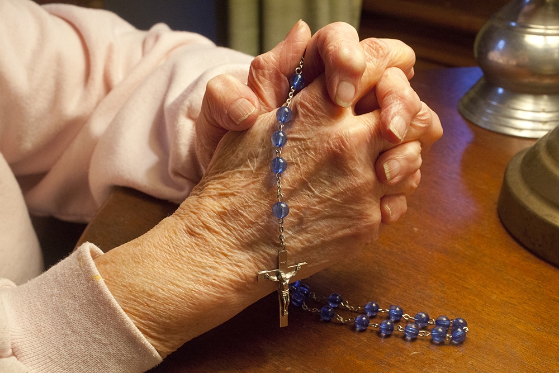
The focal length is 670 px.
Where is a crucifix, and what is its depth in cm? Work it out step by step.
Location: (282, 282)
Endpoints: (282, 249), (282, 326)
Apparent span = 326 - 249 = 77 px
Physical span ≈ 4.0 cm
Depth = focal length × physical span / apparent span = 670 × 4.0 / 77 = 34.8 cm
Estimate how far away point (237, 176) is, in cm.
36.1
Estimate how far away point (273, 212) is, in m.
0.34
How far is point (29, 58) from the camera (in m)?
0.47
